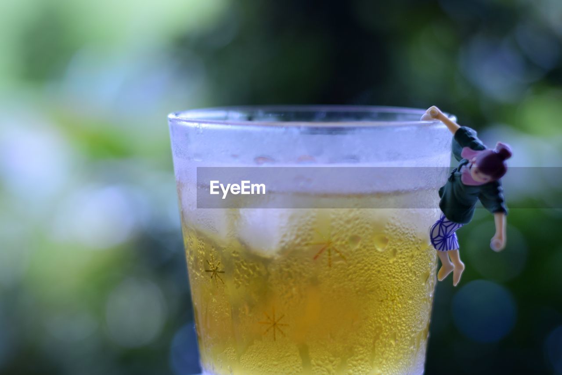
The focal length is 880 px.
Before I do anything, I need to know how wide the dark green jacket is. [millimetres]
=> 16
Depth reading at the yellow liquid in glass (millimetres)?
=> 236
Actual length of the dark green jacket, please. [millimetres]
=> 25
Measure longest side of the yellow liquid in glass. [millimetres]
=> 66
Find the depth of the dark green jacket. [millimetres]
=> 229
